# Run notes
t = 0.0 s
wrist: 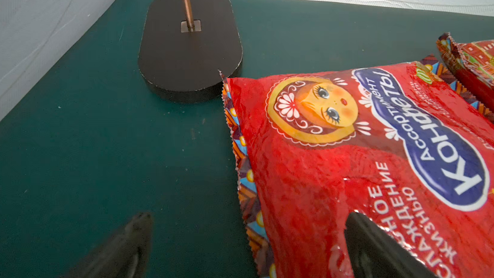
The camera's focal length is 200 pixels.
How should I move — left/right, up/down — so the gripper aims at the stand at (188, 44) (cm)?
Roughly 7.2 centimetres to the left and 4.6 centimetres up.

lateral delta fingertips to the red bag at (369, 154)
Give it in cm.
Should be 7.6 centimetres to the right.

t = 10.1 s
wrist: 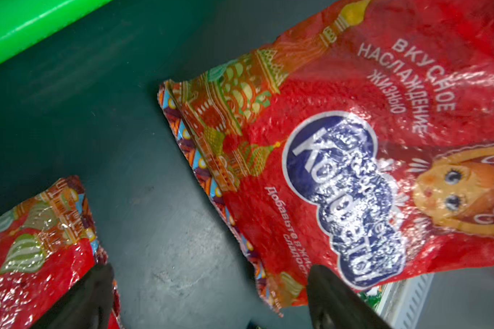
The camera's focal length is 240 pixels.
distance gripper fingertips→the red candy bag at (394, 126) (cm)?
About 12.8 centimetres.

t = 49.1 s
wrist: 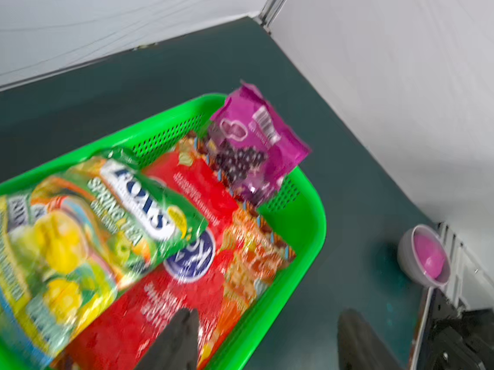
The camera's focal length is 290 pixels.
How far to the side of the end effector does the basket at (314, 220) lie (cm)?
Close to 6.7 centimetres to the right.

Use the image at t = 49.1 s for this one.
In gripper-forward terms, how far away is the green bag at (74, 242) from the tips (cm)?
Around 11.9 centimetres to go.

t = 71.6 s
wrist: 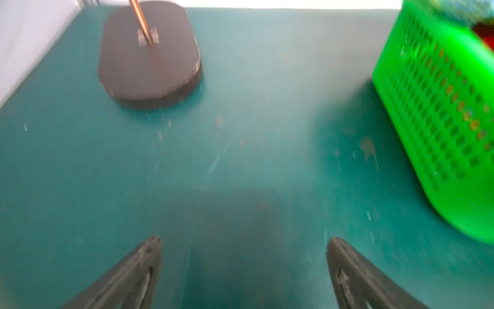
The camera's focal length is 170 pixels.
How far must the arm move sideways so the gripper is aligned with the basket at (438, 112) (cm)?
15.0 centimetres to the right, approximately.

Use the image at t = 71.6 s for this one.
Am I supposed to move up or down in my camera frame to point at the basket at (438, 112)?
That's a move up.

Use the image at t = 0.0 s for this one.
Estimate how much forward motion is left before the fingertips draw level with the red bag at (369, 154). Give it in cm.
4.0 centimetres along the approach axis.

